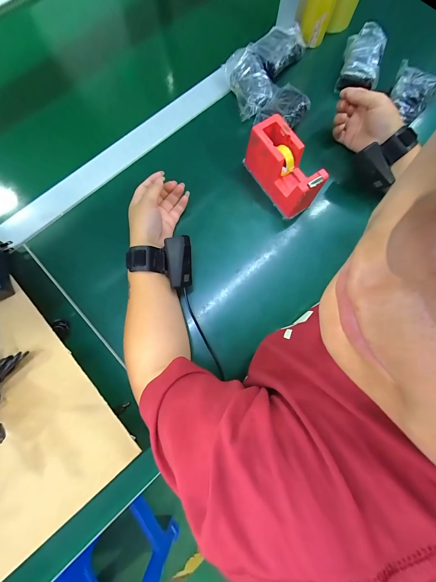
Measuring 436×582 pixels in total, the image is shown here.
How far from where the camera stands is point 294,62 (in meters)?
0.435

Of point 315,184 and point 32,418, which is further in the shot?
point 315,184

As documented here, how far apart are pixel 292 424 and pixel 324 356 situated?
78 millimetres

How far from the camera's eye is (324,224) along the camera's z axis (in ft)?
1.338

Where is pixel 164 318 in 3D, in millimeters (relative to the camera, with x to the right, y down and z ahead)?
(-71, 37, 327)

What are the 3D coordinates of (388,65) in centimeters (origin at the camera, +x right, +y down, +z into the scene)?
(31.2, -41.2, 44.5)

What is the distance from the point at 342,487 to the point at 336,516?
1.3 centimetres

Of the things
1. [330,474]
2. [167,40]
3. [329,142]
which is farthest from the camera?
[167,40]

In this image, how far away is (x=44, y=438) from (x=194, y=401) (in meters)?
0.199

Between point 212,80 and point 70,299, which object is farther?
point 212,80

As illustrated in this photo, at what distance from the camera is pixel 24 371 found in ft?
0.961

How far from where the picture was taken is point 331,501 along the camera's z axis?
120 mm

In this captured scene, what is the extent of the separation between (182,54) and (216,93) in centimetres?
44.0

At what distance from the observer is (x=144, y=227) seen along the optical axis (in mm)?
329

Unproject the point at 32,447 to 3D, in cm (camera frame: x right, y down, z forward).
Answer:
(-20.9, 17.6, 27.4)

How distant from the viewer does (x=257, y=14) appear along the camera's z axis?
45.5 centimetres

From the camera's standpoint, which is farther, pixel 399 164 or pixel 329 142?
pixel 329 142

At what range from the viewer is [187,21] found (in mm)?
591

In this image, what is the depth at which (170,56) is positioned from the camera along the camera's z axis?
0.800 meters

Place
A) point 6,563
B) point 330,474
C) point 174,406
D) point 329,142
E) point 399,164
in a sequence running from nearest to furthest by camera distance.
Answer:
1. point 330,474
2. point 174,406
3. point 6,563
4. point 399,164
5. point 329,142

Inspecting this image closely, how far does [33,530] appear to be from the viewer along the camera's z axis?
257 millimetres

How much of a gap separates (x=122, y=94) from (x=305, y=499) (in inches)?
65.35

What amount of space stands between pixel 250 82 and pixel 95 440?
1.901ft
